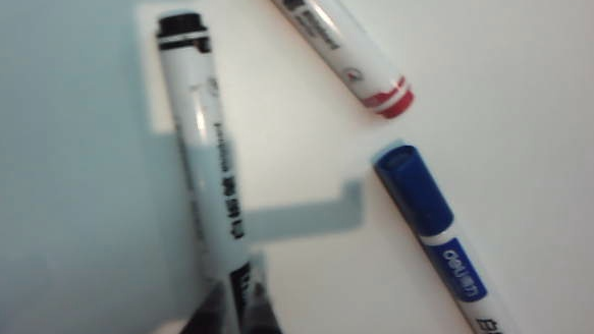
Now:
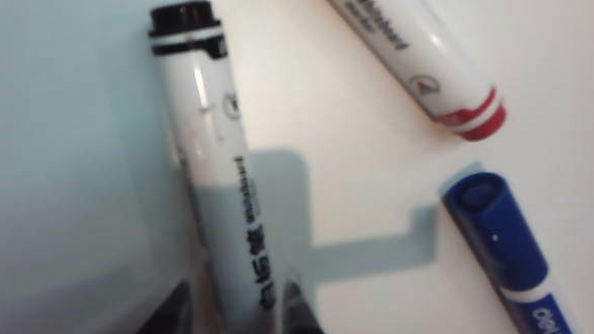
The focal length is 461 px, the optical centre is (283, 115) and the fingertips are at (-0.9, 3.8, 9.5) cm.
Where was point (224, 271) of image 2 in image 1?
[205, 208]
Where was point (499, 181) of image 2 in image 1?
[412, 149]
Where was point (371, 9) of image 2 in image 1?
[312, 20]
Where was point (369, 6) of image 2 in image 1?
[311, 18]
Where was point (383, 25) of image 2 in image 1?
[321, 32]
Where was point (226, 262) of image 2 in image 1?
[207, 200]
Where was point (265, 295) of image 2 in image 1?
[235, 228]
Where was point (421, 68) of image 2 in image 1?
[349, 62]
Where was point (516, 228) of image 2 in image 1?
[425, 184]
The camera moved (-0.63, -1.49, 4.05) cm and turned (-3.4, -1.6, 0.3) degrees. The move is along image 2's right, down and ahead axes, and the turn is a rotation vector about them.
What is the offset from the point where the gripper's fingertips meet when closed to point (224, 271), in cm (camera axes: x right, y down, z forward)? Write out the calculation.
Same point in image 1: (205, 208)
Lens distortion: small
Without the rotation = (205, 208) rotated by (3.4, 1.6, -0.3) degrees = (219, 180)
Shift in y = 180 - 271 = -91 px
Pixels from centre = 180 - 115 = 65 px
Depth = (focal length · move down - pixels from centre · move ahead) / shift = (461 · (-1.49) - 65 · 4.05) / (-91) = (-686.89 - 263.25) / (-91) = -950.14 / (-91) = 10.4 cm
Right of the camera = (x - centre x) · depth / focal length = (224 - 283) · 10.4 / 461 = -1.3 cm
Down from the camera = (y - centre y) · depth / focal length = (271 - 115) · 10.4 / 461 = 3.5 cm
Offset = (right, down, depth) - fingertips = (-1.3, 3.5, 10.4) - (-0.9, 3.8, 9.5) = (-0.4, -0.3, 0.9) cm
Between the fingers? maybe
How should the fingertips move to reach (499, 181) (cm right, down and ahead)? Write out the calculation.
Same point in image 1: (412, 149)
Lens distortion: small
Without the rotation = (412, 149) rotated by (3.4, 1.6, -0.3) degrees = (426, 121)
Shift in x = 426 - 499 = -73 px
Pixels from centre = 426 - 283 = 143 px
Depth = (focal length · move right - pixels from centre · move ahead) / shift = (461 · (-0.63) - 143 · 4.05) / (-73) = (-290.43 - 579.15) / (-73) = -869.58 / (-73) = 11.9 cm
Right of the camera = (x - centre x) · depth / focal length = (499 - 283) · 11.9 / 461 = 5.6 cm
Down from the camera = (y - centre y) · depth / focal length = (181 - 115) · 11.9 / 461 = 1.7 cm
Offset = (right, down, depth) - fingertips = (5.6, 1.7, 11.9) - (-0.9, 3.8, 9.5) = (6.5, -2.1, 2.4) cm
Between the fingers? no
